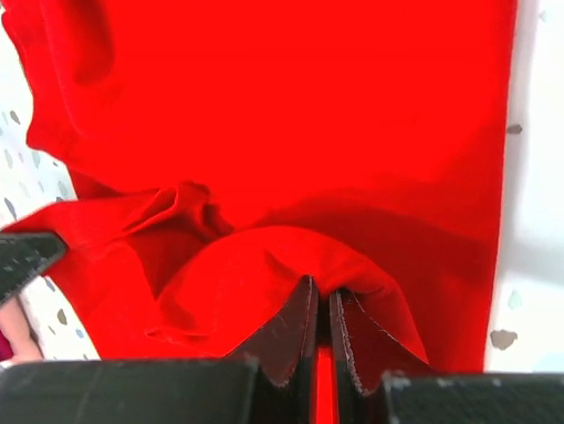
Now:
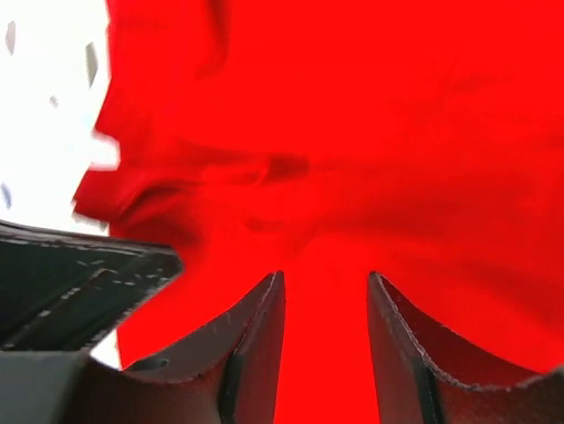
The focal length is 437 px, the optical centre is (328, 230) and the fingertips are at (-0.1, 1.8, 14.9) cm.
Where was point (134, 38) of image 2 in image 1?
[34, 55]
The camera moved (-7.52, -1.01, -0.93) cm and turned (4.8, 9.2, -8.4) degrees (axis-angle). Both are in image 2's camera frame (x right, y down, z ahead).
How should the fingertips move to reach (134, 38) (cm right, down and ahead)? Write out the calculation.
Match in image 1: (34, 55)
Lens distortion: small
With the camera's turn undone = (34, 55) rotated by (-4.8, -9.2, 8.4) degrees = (-37, 27)
Parallax in x = -37 − 134 = -171 px
Pixels from centre = -37 − 328 = -365 px
Depth = (focal length × move right − pixels from centre × move ahead) / parallax = (437 × (-7.52) − (-365) × (-0.93)) / (-171) = (-3286.24 − 339.45) / (-171) = -3625.69 / (-171) = 21.2 cm
Right of the camera ≈ -9.6 cm
Down from the camera ≈ -9.5 cm
From the fingertips = (right, down, depth) − fingertips = (-9.6, -9.5, 21.2) − (-0.1, 1.8, 14.9) = (-9.5, -11.3, 6.3) cm
If I closed now, would that point be between the fingertips? no
